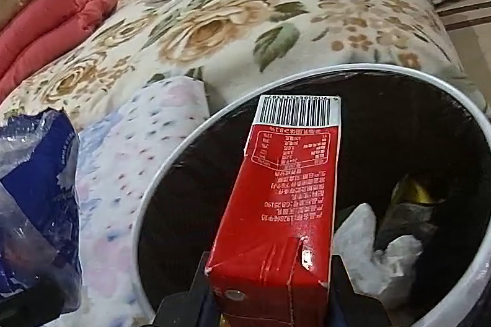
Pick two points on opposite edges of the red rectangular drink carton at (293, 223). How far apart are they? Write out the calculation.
Actual size ≈ 3.0 cm
Edge pixels: (221, 218), (333, 227)
Size in pixels = √((333 - 221)² + (227 - 218)²) = 112 px
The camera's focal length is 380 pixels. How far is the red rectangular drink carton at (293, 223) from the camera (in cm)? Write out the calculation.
Depth = focal length × actual size / size in pixels = 380 × 3.0 / 112 = 10.2 cm
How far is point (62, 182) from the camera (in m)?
0.159
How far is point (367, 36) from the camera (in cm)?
40.0
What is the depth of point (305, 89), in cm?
25.5
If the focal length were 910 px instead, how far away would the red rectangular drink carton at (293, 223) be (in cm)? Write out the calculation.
Depth = focal length × actual size / size in pixels = 910 × 3.0 / 112 = 24.4 cm
